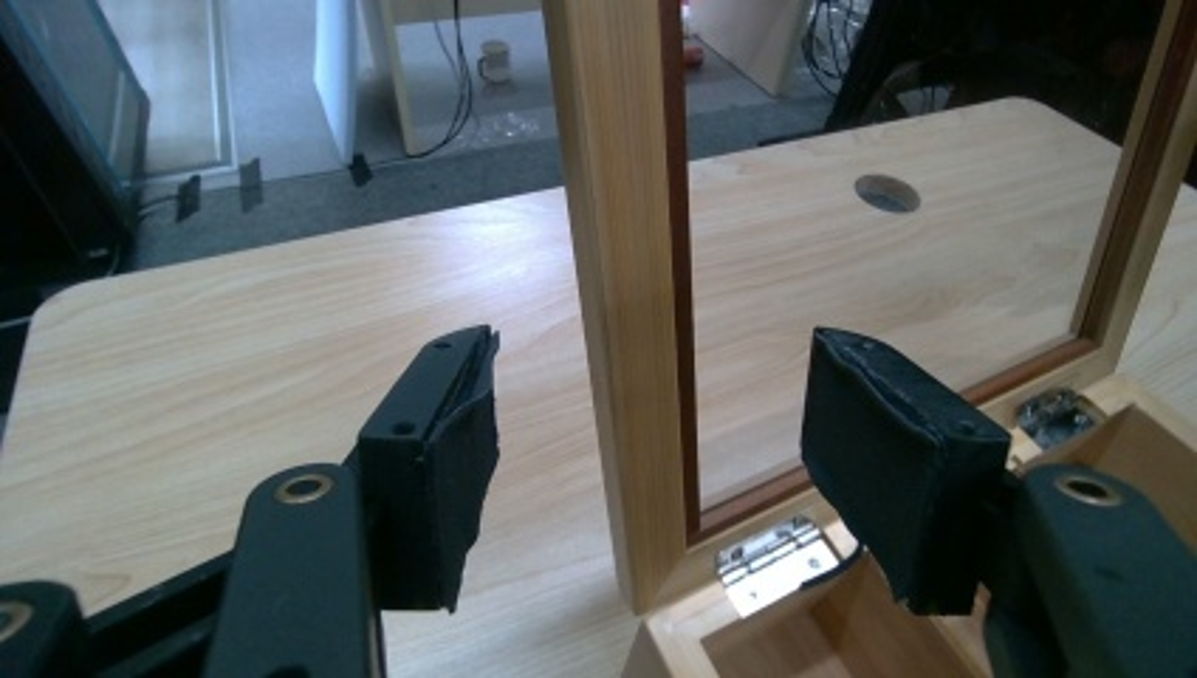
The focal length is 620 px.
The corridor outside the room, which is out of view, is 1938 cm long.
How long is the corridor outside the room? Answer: The corridor is 1938 cm long.
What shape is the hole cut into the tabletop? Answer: Round
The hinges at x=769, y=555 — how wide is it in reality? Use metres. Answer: 0.019 m
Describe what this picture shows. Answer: A black two-fingered gripper is held open over a light wood-grain table, in front of a wooden box whose framed, see-through lid stands open on metal hinges.
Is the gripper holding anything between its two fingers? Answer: No, the gripper's fingers are open and empty.
